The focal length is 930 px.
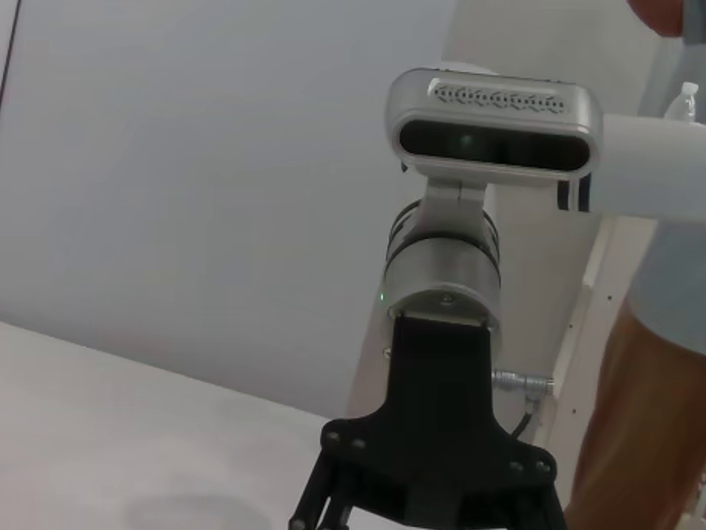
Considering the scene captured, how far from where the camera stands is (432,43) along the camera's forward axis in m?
0.861

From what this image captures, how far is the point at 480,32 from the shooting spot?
1887 millimetres

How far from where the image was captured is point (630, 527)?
1.263 m

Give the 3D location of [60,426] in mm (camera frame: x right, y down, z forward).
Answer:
(-221, 122, 704)

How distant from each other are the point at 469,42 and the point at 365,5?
1.086 metres

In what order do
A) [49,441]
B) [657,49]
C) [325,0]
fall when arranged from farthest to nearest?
1. [657,49]
2. [325,0]
3. [49,441]

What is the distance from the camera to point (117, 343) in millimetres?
909

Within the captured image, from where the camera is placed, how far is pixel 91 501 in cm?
60.2

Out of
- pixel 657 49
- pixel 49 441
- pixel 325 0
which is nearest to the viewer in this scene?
pixel 49 441

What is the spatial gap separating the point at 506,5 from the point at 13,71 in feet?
4.063

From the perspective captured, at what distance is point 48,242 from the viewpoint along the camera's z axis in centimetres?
89.2

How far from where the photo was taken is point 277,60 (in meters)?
0.858

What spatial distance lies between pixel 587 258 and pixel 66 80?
1497 mm

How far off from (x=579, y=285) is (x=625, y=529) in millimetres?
935

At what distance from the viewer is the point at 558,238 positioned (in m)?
2.101

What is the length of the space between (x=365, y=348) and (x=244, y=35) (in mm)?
318

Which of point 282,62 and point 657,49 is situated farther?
point 657,49

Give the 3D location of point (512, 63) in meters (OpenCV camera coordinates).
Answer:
(0.321, -0.408, 1.899)

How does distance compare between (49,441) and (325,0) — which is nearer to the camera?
(49,441)

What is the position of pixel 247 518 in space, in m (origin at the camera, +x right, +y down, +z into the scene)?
(-0.072, 0.173, 0.638)

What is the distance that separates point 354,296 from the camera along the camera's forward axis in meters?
0.906

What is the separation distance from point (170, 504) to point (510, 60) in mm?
1462
